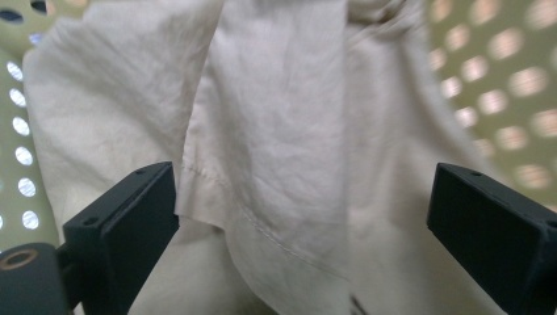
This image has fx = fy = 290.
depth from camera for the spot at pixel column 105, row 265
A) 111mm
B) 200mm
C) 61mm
C
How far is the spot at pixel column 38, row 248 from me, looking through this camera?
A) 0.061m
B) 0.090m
A
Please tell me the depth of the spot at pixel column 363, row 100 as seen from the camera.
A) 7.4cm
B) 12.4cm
B
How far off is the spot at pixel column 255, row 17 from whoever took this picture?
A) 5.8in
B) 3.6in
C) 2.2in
B
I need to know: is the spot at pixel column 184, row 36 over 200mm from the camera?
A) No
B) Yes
A
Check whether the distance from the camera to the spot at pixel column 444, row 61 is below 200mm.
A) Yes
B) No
A
